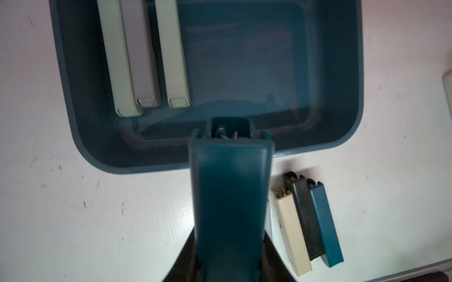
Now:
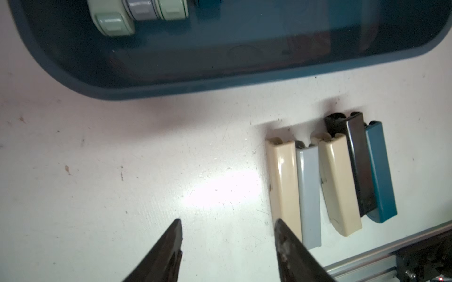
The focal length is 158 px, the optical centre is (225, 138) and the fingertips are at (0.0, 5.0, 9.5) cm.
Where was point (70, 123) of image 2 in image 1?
[91, 172]
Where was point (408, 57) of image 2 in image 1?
[330, 147]
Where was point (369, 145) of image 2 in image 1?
[314, 201]
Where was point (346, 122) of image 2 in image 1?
[292, 183]
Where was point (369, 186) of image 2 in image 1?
[316, 234]
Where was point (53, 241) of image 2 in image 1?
[67, 257]
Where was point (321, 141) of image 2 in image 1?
[276, 195]
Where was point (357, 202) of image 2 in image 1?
[306, 247]
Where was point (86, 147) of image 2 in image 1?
[100, 188]
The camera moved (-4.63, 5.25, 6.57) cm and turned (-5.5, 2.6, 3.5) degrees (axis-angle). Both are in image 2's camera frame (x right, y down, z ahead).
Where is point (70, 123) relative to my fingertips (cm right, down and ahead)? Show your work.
Same point in image 1: (91, 172)
Lens distortion: small, but non-square pixels can throw off triangulation
Depth: about 16.9 cm
Right of the camera: about -16.7 cm
Down from the camera: about -1.5 cm
Offset = (right, down, depth) - fingertips = (-16.7, -1.5, 16.9) - (0.0, 5.0, 9.5) = (-16.7, -6.5, 7.4) cm
Between the fingers? no
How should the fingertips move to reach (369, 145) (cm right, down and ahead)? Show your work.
Same point in image 1: (314, 201)
Lens distortion: small
Corrected for the turn = (314, 201) rotated by (5.5, -2.6, -3.5) degrees = (305, 178)
Parallax in x = 305 - 369 = -64 px
Pixels from centre = 305 - 225 = 80 px
Depth = (focal length * move right - pixels from centre * move ahead) / parallax = (158 * (-4.63) - 80 * 6.57) / (-64) = (-731.54 - 525.6) / (-64) = -1257.14 / (-64) = 19.6 cm
Right of the camera = (x - centre x) * depth / focal length = (369 - 225) * 19.6 / 158 = 17.9 cm
Down from the camera = (y - centre y) * depth / focal length = (145 - 138) * 19.6 / 158 = 0.9 cm
Offset = (right, down, depth) - fingertips = (17.9, 0.9, 19.6) - (0.0, 5.0, 9.5) = (17.9, -4.1, 10.1) cm
Between the fingers? no
